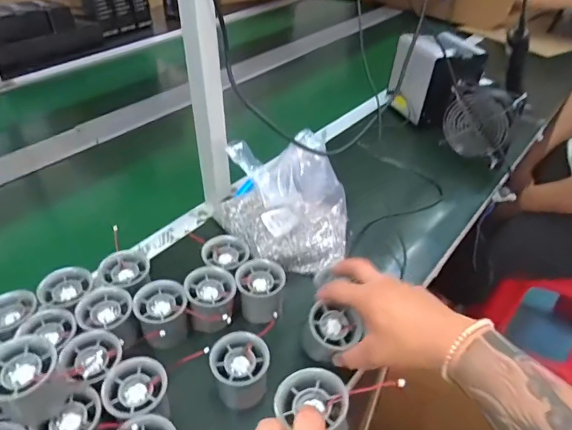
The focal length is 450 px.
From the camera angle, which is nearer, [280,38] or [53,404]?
[53,404]

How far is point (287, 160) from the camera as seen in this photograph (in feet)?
1.916

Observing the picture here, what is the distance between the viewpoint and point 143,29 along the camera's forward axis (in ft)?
4.490

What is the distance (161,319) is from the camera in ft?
1.561

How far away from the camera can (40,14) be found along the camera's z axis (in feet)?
3.630

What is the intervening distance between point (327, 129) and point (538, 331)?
1.229 meters

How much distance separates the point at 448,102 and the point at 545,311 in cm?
104.6

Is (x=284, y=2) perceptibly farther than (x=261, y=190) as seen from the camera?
Yes

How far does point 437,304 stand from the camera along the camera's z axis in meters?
0.438

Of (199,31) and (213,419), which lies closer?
(213,419)

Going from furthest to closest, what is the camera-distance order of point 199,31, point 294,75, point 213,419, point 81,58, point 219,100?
point 294,75 → point 81,58 → point 219,100 → point 199,31 → point 213,419

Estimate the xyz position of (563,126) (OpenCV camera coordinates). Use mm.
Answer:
(758, -241, 1229)

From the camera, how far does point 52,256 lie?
123.3 cm

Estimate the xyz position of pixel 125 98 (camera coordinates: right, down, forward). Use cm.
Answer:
(-49.3, -35.8, 138.8)

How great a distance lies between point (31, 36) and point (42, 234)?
1.635 feet

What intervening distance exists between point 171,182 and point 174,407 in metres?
1.384

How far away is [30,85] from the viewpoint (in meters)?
1.094

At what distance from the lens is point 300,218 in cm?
60.0

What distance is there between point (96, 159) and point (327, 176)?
3.033ft

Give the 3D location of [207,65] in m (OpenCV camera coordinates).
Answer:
(-0.096, -0.183, 0.551)

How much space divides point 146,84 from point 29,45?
34.8 cm

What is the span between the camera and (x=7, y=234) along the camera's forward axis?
3.696 feet

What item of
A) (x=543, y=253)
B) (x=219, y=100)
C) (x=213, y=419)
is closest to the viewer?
(x=213, y=419)
